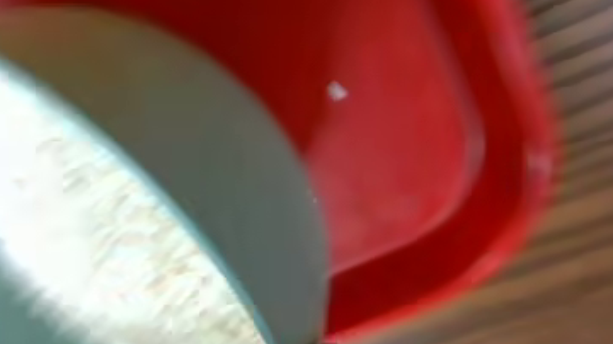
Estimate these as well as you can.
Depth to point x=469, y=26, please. 0.121 m
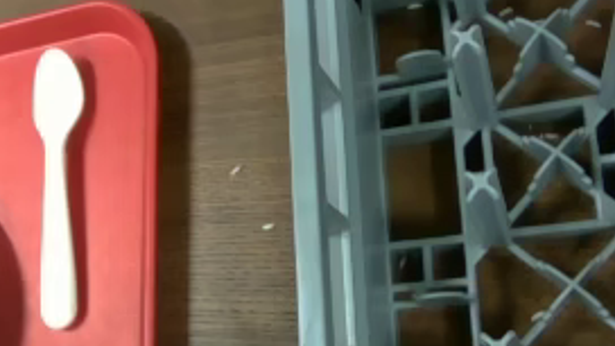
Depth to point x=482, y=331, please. 0.313 m
